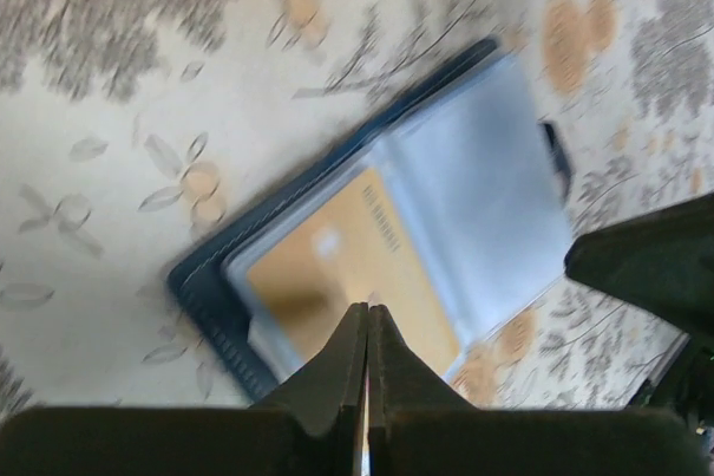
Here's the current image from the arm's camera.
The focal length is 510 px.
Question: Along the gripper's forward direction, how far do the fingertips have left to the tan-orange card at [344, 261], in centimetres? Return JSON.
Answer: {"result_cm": 1.6}

